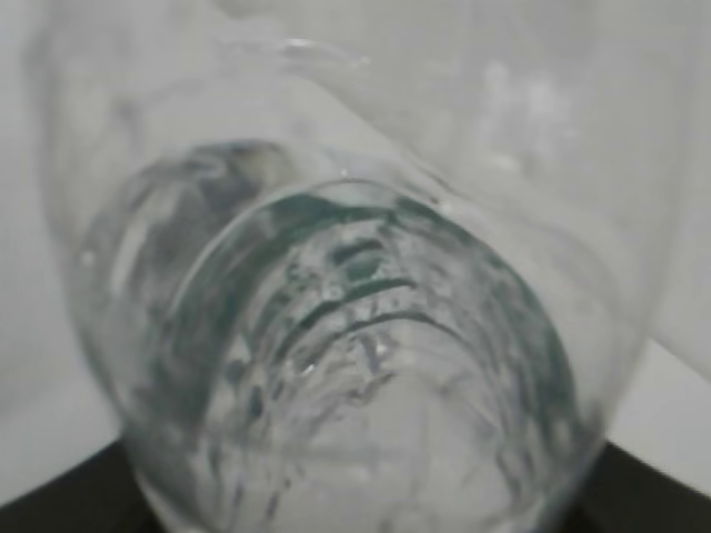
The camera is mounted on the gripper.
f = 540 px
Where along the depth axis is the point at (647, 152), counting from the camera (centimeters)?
41.1

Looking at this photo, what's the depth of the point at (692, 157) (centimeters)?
40.9

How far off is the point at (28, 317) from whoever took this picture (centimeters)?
24.2

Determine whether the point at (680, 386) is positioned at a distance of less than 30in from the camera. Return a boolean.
True

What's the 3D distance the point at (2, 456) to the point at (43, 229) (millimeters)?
119

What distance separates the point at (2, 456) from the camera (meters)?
0.200

